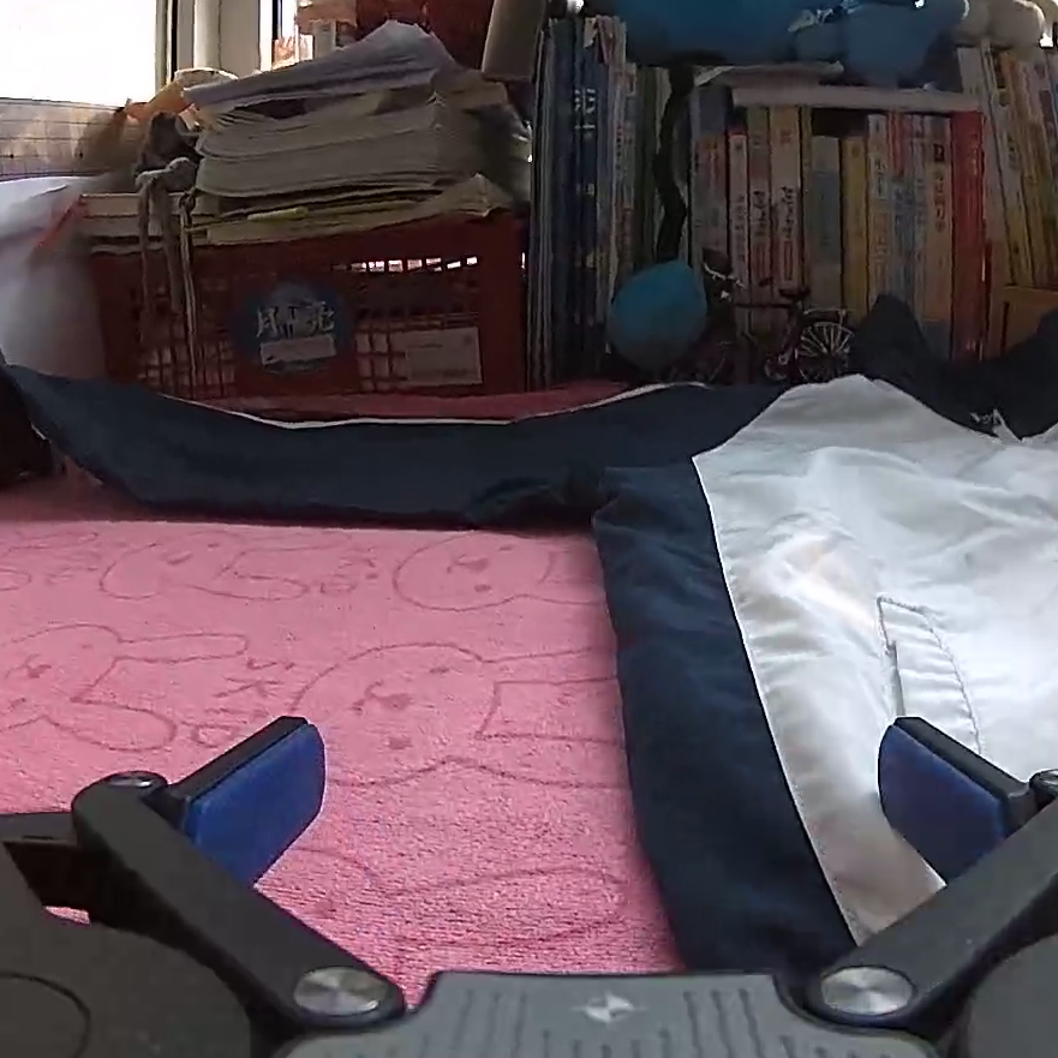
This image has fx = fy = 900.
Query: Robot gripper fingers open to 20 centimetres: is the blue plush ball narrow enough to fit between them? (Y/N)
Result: Y
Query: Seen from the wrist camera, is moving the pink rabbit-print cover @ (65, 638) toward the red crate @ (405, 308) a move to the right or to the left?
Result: right
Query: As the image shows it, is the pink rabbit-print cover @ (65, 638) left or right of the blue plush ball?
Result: left
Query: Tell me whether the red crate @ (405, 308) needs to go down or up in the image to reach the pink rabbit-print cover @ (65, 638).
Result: down
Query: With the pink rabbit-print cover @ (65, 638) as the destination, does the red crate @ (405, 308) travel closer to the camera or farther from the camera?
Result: closer
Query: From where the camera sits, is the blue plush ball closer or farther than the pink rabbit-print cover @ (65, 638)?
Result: farther
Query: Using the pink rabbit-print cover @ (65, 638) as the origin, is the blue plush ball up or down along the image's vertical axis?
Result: up
